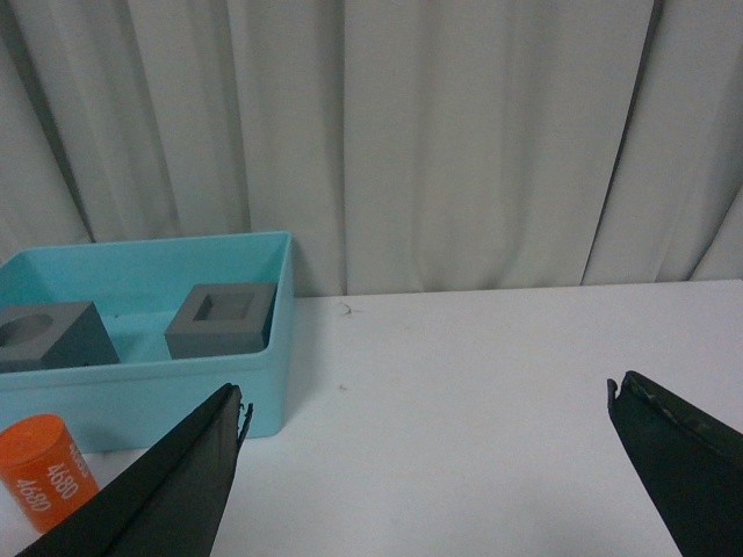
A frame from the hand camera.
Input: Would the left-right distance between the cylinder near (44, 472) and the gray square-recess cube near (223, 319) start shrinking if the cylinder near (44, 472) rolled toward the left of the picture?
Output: no
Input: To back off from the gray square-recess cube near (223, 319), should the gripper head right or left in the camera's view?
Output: right
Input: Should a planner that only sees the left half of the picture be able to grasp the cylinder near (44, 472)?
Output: yes
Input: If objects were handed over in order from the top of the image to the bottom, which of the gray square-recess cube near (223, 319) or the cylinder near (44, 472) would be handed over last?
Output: the cylinder
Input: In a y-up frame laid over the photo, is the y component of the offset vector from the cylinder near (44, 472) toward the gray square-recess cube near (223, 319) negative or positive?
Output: positive
